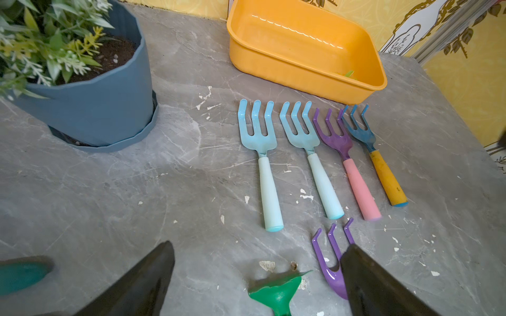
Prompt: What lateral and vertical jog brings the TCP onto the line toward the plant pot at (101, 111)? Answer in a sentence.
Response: You point straight at the plant pot after moving 15.3 cm left and 4.3 cm up.

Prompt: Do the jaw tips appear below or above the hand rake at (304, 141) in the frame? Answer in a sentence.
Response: The jaw tips appear below the hand rake at (304, 141) in the frame.

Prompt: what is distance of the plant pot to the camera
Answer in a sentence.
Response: The plant pot lies at roughly 17.6 cm from the camera.

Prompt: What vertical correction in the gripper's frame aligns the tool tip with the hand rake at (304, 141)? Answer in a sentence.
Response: The up/down move of the end effector in its own frame that lines it up with the hand rake at (304, 141) is 4.3 cm down.

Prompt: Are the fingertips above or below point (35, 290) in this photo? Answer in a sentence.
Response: The fingertips appear above point (35, 290) in the photo.

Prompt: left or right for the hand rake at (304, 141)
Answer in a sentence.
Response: Relative to my fingers, the hand rake at (304, 141) is on my right.

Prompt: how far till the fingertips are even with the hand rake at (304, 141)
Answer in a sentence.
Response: The gripper's remaining advance to be level with the hand rake at (304, 141) is 24.5 cm.

